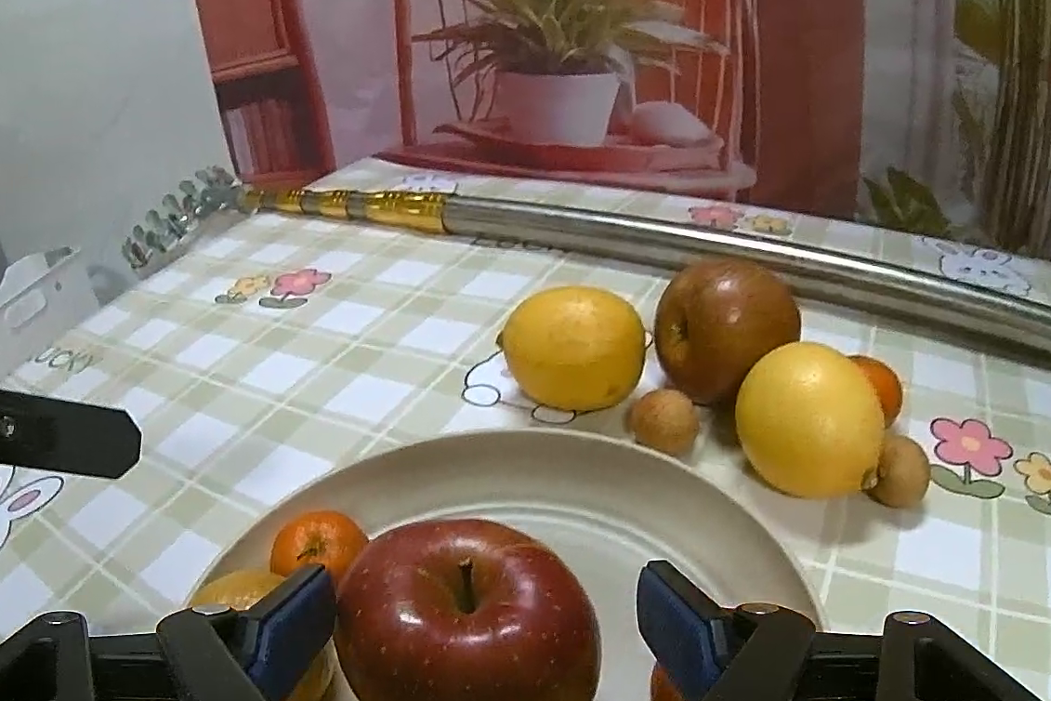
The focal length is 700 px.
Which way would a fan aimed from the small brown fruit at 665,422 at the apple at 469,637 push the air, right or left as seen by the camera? left
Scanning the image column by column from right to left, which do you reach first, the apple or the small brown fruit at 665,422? the small brown fruit
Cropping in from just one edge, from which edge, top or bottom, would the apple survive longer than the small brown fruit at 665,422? top
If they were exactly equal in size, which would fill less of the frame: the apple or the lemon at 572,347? the lemon
